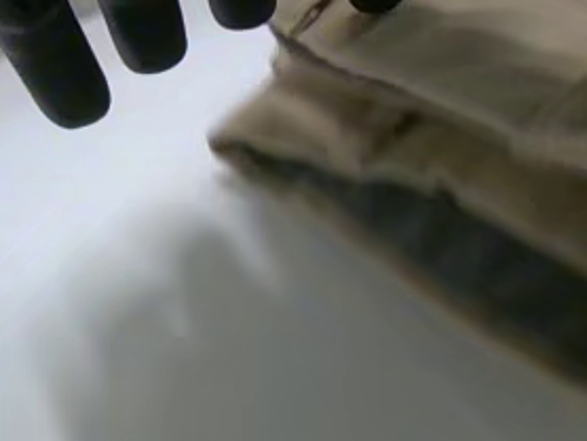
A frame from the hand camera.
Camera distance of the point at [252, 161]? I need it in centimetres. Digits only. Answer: 37
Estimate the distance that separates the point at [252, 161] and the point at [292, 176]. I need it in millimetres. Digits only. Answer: 27
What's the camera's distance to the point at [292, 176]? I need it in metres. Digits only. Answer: 0.35
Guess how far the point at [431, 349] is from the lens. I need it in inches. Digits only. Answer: 11
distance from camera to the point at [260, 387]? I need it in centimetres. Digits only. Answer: 28
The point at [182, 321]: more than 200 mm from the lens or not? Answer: Yes.
